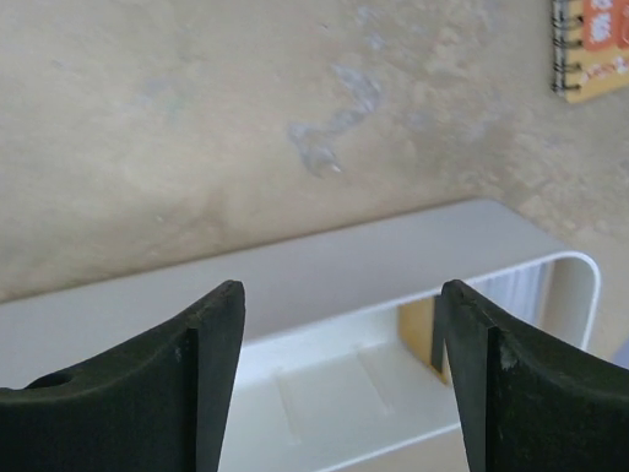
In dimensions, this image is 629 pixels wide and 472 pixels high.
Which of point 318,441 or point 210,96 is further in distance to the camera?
point 318,441

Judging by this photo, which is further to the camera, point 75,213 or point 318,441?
point 318,441

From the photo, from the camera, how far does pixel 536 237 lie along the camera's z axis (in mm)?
244

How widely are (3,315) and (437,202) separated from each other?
235 mm

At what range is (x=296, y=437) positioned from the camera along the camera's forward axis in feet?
0.87

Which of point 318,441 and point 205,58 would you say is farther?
point 318,441

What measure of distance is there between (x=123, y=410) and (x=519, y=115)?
272 millimetres

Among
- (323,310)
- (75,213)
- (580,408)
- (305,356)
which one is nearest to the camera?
(580,408)

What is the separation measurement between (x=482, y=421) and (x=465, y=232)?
164mm

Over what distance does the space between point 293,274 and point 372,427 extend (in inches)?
4.03

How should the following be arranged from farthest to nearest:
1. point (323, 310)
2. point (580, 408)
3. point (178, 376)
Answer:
point (323, 310) → point (178, 376) → point (580, 408)

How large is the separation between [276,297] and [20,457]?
0.554 feet

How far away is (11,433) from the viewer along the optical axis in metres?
0.05

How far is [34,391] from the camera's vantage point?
0.206ft

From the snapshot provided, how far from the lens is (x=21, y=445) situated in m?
0.05

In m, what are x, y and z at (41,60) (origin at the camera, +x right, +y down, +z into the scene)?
(-0.112, -0.072, 0.204)

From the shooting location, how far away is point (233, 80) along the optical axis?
8.95 inches

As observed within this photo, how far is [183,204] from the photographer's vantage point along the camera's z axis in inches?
9.79

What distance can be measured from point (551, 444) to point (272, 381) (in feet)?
0.82

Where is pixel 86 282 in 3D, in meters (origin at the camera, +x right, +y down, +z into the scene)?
(-0.117, 0.024, 0.254)

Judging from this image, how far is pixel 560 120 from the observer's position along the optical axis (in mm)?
287

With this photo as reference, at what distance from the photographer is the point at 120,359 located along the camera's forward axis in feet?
0.28

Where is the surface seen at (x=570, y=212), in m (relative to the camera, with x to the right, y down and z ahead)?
(0.180, -0.016, 0.325)
